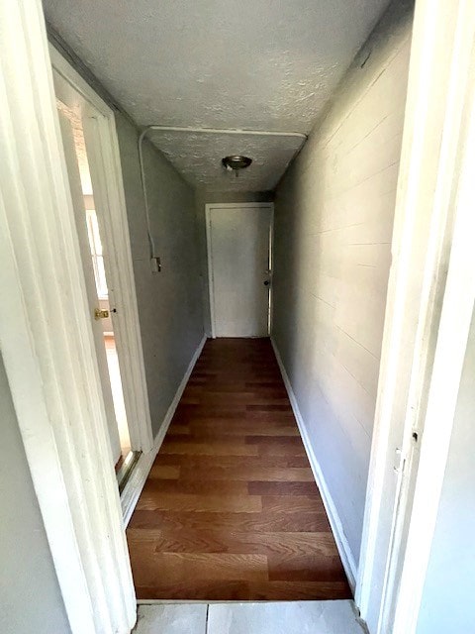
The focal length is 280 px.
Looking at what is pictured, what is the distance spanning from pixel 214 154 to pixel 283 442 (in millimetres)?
2189

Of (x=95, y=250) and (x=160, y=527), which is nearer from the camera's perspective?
(x=160, y=527)

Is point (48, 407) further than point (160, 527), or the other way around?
point (160, 527)

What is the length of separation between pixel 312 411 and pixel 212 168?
7.25 feet

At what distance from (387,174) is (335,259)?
1.55ft

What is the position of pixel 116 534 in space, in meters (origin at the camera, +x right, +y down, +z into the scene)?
(-0.39, 0.70, 0.88)

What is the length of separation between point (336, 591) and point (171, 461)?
108 centimetres

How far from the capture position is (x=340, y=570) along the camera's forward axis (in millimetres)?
1170

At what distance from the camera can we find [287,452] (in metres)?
1.84

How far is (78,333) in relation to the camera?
706mm

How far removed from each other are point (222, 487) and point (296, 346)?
1140mm

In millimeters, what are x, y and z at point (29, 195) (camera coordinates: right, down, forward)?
(-439, -256, 580)

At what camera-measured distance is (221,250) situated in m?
3.80

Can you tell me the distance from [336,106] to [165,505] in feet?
7.09

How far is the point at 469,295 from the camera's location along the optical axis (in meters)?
0.55

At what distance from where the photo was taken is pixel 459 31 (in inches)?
19.0

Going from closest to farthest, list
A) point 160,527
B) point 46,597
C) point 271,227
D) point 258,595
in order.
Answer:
point 46,597 < point 258,595 < point 160,527 < point 271,227

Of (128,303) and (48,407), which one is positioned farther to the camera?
(128,303)

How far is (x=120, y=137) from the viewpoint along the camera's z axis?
1.43 meters

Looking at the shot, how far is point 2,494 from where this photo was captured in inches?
22.4

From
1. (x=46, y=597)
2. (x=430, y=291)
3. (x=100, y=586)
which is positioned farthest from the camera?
(x=100, y=586)

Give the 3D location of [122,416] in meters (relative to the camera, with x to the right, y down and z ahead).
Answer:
(-0.90, 0.77, 2.14)

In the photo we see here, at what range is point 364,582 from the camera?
95cm
